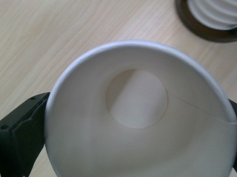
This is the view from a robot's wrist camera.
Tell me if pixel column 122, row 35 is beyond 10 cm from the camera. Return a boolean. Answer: True
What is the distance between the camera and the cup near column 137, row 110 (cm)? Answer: Approx. 13.0 cm
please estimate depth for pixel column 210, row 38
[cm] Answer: Approx. 19.3 cm
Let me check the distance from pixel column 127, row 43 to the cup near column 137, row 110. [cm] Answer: Approx. 7.9 cm
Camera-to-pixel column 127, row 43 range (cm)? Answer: Approx. 6.1 cm
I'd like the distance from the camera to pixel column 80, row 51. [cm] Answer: Approx. 20.2 cm
